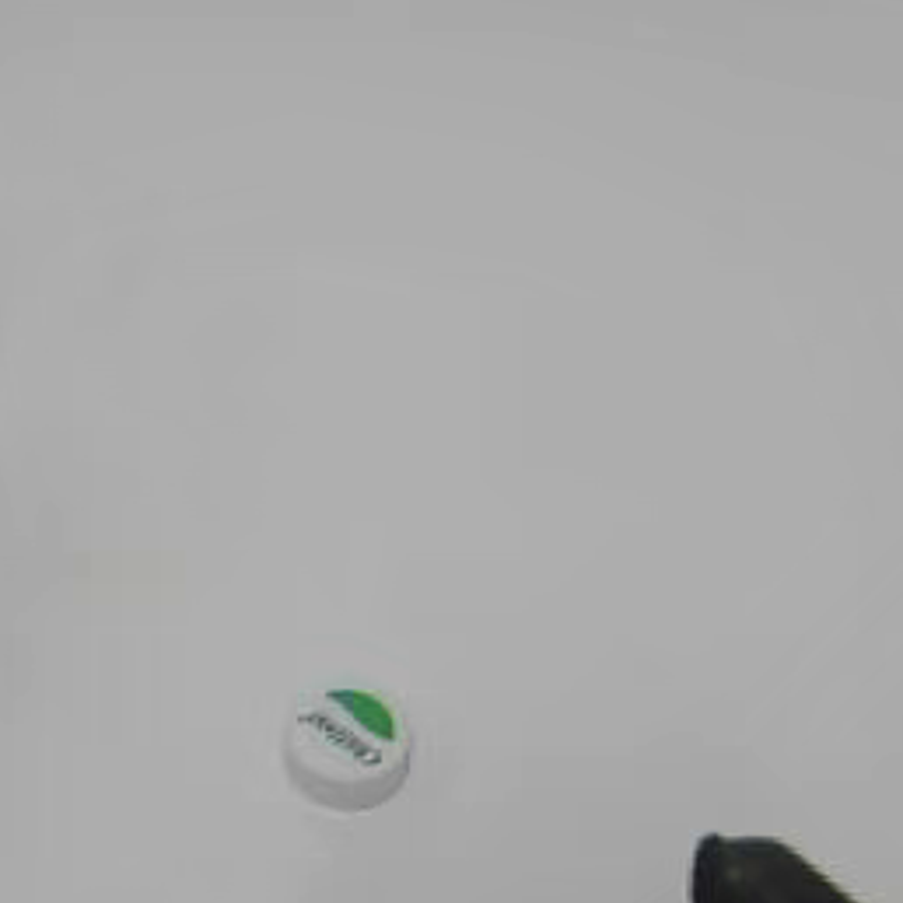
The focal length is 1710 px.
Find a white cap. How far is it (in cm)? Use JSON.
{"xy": [348, 743], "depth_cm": 41.2}
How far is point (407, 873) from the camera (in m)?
0.407
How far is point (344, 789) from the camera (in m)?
0.409
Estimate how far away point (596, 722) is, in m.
0.438
